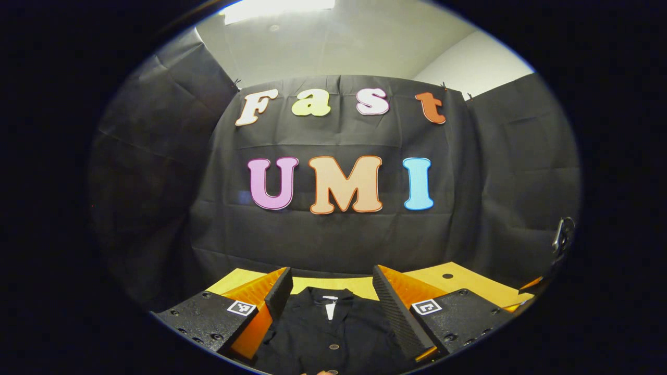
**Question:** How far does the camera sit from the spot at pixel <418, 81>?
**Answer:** 76.0 centimeters

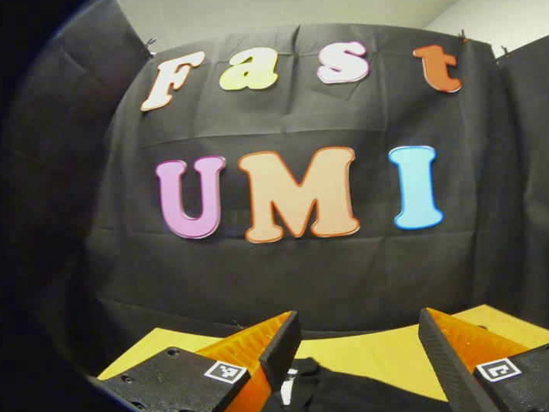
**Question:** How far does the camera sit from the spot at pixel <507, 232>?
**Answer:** 50.0 centimeters

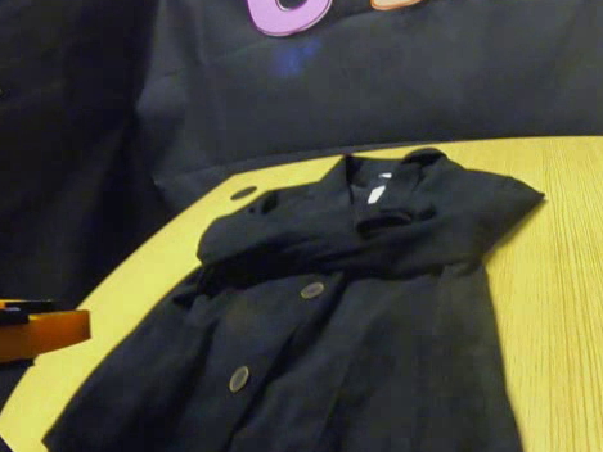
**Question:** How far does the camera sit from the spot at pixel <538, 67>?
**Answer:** 68.6 centimeters

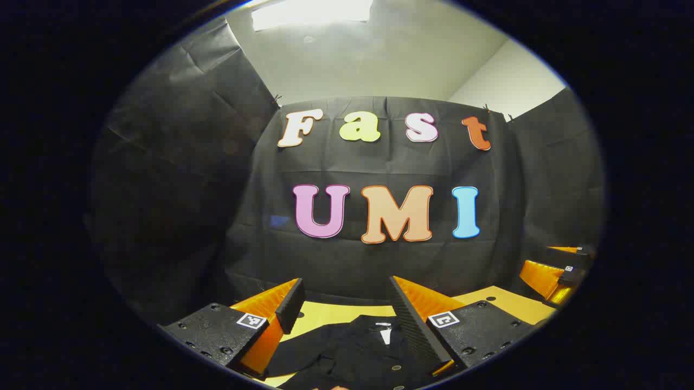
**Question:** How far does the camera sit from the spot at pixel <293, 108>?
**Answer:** 98.8 centimeters

